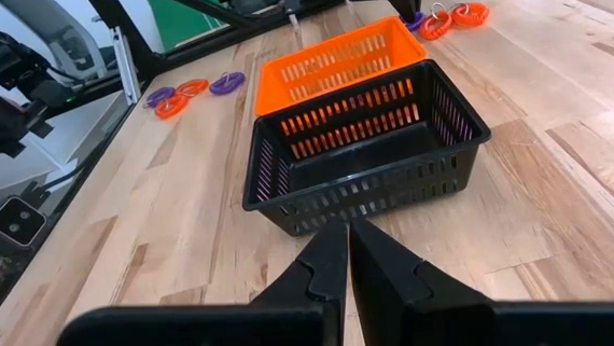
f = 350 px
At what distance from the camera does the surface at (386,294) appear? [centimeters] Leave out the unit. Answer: 7
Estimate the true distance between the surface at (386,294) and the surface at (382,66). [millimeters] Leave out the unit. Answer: 350
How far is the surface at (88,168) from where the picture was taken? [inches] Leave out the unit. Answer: 19
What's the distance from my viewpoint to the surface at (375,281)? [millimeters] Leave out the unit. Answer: 75
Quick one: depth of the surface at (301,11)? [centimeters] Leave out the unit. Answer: 65
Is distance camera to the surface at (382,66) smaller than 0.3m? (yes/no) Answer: no
